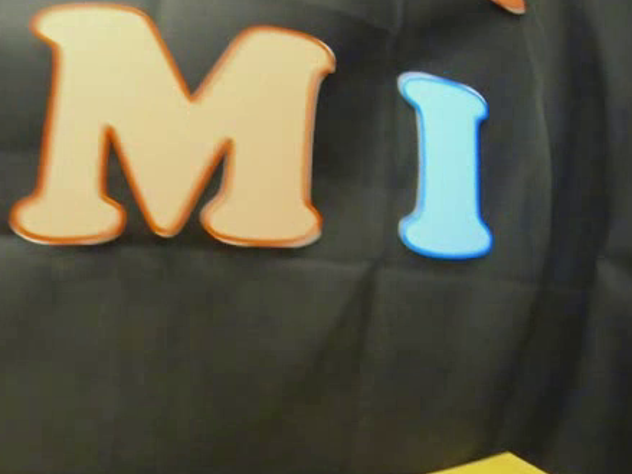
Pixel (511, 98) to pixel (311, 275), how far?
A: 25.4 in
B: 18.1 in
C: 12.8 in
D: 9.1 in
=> B
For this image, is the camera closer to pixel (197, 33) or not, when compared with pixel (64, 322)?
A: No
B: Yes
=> A
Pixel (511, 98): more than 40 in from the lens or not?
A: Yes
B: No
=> B
